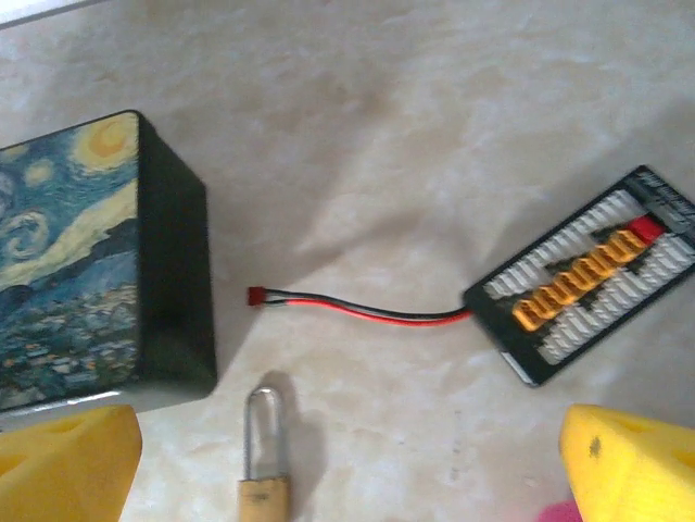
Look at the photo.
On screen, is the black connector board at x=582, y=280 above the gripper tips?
yes
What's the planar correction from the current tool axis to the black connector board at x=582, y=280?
132 mm right and 43 mm down
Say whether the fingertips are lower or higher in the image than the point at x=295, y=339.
lower
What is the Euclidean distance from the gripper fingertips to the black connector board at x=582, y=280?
201 mm
